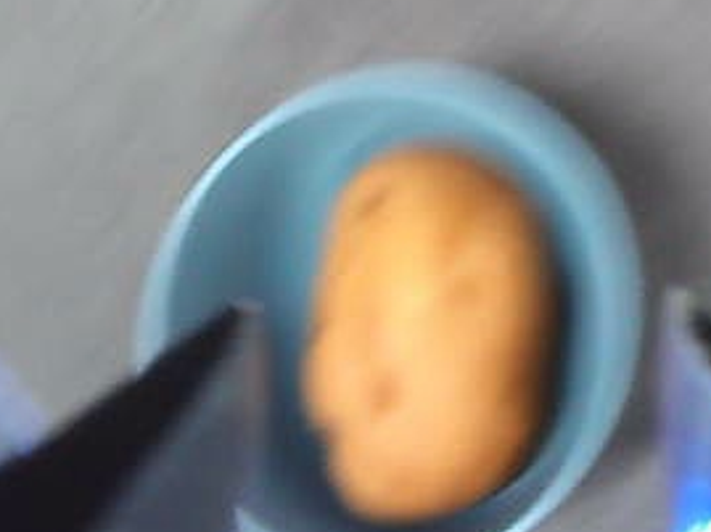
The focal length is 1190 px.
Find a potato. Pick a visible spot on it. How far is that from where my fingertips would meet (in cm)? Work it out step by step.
Where the fingertips would meet: at (474, 332), depth: about 13.4 cm
Potato: at (434, 292), depth: about 28.9 cm
Ahead = object depth - fingertip depth = 28.9 - 13.4 = 15.5 cm
Right of the fingertips: about -1.0 cm
Down from the fingertips: about 2.0 cm
Total distance = sqrt(ahead^2 + right^2 + down^2) = sqrt(15.5^2 + (-1.0)^2 + 2.0^2) = 15.7 cm
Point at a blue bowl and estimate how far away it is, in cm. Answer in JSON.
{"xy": [247, 236], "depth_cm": 32.1}
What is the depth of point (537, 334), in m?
0.295
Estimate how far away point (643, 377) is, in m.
0.333
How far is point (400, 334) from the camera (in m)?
0.290
